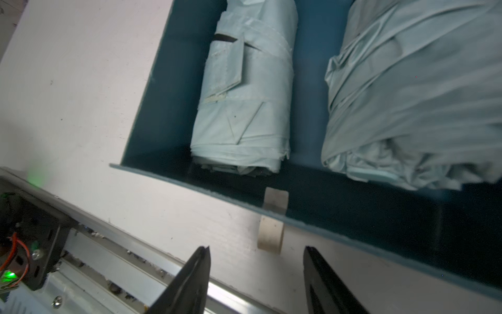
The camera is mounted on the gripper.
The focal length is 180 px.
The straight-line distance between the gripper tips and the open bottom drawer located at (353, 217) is 6.8 centimeters.
